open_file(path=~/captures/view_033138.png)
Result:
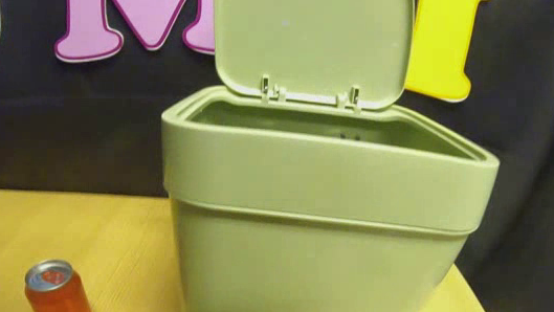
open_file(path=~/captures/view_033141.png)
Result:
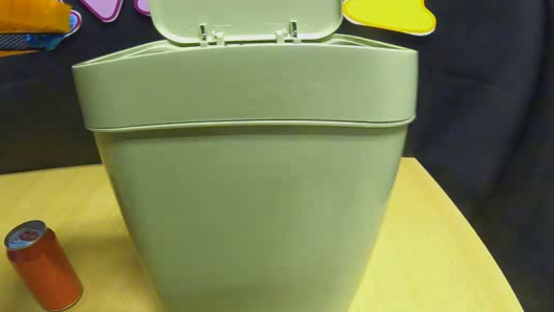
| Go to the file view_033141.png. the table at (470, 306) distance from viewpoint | 303 millimetres |
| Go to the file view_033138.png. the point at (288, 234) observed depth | 167 millimetres |
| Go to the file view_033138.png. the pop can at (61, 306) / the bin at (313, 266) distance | 247 millimetres |
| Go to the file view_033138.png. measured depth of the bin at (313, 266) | 174 millimetres |
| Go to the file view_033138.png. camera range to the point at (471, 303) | 408 millimetres |
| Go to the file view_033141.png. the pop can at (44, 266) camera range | 266 millimetres |
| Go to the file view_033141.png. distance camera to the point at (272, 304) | 230 millimetres |
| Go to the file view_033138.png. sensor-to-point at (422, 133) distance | 273 millimetres |
